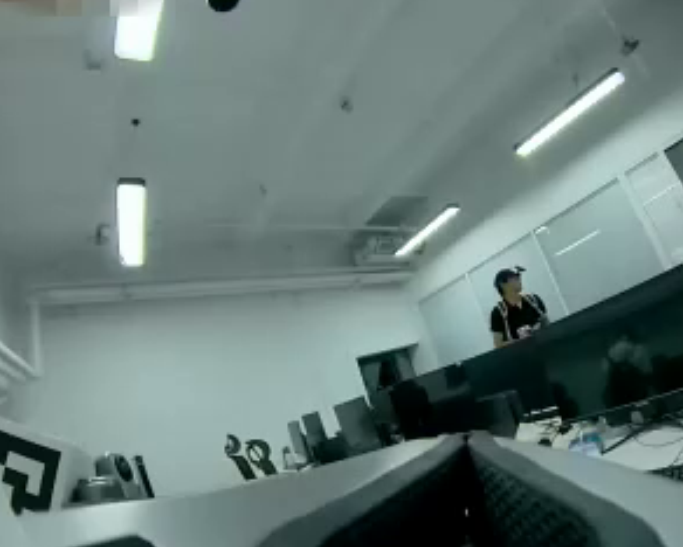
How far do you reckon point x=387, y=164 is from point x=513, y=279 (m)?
2.286
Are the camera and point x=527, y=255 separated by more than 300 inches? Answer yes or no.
No.
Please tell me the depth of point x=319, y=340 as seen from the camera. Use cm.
473.4
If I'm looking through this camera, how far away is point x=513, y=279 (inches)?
89.6
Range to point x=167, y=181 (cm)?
317.8
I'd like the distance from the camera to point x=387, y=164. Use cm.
400.8
